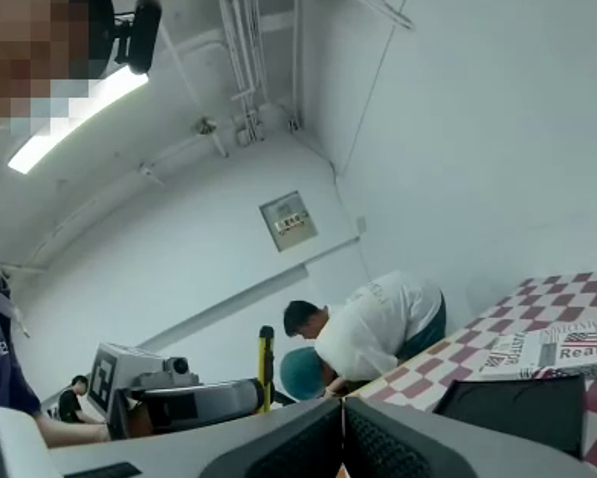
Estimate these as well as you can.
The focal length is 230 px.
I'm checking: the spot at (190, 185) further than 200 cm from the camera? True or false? true
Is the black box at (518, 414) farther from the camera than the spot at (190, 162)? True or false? false
